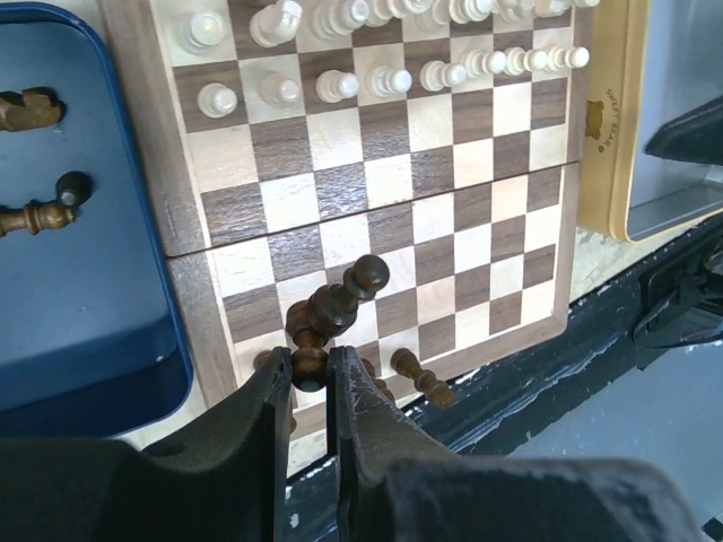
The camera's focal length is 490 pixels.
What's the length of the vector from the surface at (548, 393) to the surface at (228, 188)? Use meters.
0.355
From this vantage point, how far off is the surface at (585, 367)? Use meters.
0.466
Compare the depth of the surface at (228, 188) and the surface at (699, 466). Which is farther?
surface at (699, 466)
